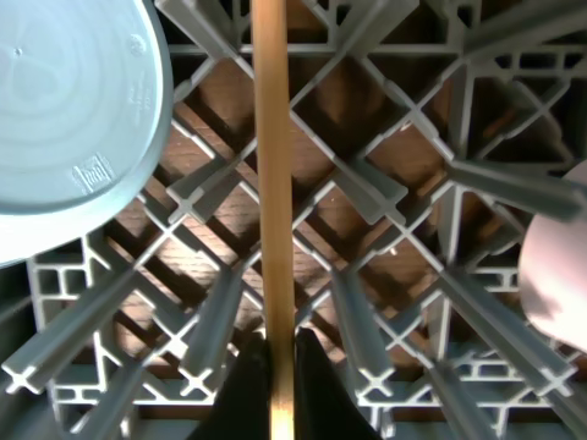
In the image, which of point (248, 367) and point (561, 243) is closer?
point (248, 367)

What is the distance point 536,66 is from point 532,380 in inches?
5.07

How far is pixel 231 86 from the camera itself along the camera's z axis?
0.177m

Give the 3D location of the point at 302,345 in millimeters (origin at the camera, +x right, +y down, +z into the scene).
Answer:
(2, 28, 89)

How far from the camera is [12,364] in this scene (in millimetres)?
116

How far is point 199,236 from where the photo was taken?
0.654 ft

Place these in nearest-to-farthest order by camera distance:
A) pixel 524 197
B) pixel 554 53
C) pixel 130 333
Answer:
pixel 524 197, pixel 554 53, pixel 130 333

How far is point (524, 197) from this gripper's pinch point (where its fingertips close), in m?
0.092

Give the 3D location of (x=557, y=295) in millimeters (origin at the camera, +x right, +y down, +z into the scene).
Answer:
(89, 26, 136)

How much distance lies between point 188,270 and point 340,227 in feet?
0.266

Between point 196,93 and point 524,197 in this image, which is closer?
point 524,197

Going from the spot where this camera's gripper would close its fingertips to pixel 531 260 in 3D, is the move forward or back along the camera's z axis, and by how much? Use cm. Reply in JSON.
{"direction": "forward", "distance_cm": 4.7}

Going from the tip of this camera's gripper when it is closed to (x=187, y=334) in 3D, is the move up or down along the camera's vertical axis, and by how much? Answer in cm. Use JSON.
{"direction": "down", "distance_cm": 2.2}

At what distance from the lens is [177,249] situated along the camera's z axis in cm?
20.2

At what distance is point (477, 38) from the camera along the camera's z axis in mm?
162

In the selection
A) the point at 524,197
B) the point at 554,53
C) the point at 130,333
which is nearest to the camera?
the point at 524,197

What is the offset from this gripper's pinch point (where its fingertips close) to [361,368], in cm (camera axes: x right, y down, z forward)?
(2.2, 0.9, 2.2)

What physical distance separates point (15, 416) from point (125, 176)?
0.154 metres

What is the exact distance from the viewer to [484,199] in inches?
7.35

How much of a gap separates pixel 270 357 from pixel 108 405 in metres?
0.127

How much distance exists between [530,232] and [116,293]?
0.550 feet

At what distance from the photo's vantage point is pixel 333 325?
0.689 feet

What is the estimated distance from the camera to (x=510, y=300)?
0.644 ft

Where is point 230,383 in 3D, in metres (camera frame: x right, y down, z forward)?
(-0.012, 0.030, 0.073)

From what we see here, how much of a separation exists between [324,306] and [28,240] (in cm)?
13.7

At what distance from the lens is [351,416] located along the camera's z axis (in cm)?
6.3

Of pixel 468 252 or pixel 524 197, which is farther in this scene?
pixel 468 252
